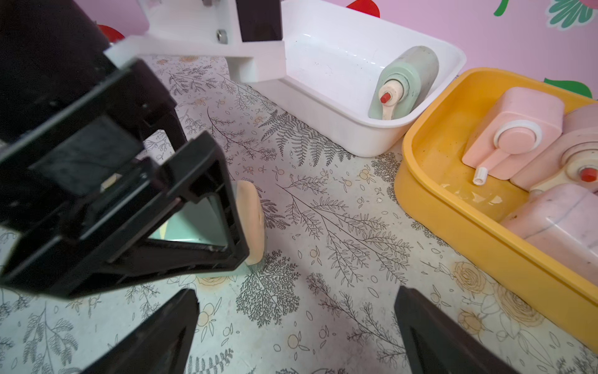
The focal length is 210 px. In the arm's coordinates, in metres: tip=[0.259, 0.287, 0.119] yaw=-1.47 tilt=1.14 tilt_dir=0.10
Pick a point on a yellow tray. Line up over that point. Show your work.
Yellow tray: at (462, 209)
Where the gripper would land: (296, 331)
Gap right in the image ≈ 0.130 m
Gap up in the image ≈ 0.069 m
Image right, in the arm's axes = (cos(yaw), sin(yaw)) = (cos(-1.47), sin(-1.47)) = (0.101, -0.995)
Image up, in the arm's axes = (-sin(yaw), cos(yaw)) = (0.995, 0.101)
Move = gap right × image right + gap up × image up = 0.130 × (0.101, -0.995) + 0.069 × (0.995, 0.101) = (0.082, -0.122) m
New position = tip + move = (0.259, 0.287) + (0.082, -0.122) = (0.341, 0.165) m
Length of the move = √(0.082² + (-0.122)²) = 0.147 m
Lined up already (within 0.02 m)? 0.147 ≥ 0.02, so no
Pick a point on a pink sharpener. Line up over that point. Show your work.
Pink sharpener: at (520, 126)
Where the gripper would land: (296, 331)
Gap right in the image ≈ 0.228 m
Gap up in the image ≈ 0.159 m
Image right, in the arm's axes = (cos(yaw), sin(yaw)) = (cos(-1.47), sin(-1.47)) = (0.101, -0.995)
Image up, in the arm's axes = (-sin(yaw), cos(yaw)) = (0.995, 0.101)
Move = gap right × image right + gap up × image up = 0.228 × (0.101, -0.995) + 0.159 × (0.995, 0.101) = (0.181, -0.211) m
New position = tip + move = (0.259, 0.287) + (0.181, -0.211) = (0.440, 0.076) m
Length of the move = √(0.181² + (-0.211)²) = 0.278 m
Lined up already (within 0.02 m)? 0.278 ≥ 0.02, so no
